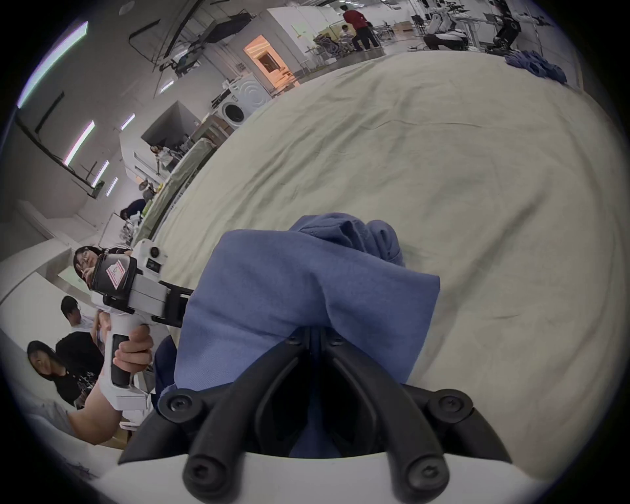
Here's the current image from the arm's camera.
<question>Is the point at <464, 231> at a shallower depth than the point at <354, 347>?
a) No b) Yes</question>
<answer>a</answer>
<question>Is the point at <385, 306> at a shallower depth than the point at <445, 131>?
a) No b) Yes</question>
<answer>b</answer>
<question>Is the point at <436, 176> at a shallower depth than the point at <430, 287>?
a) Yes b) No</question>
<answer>b</answer>
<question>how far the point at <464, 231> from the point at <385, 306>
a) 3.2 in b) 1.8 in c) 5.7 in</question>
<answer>a</answer>
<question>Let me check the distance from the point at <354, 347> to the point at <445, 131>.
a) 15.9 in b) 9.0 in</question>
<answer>b</answer>
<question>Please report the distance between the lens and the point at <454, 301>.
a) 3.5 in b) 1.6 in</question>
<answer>a</answer>
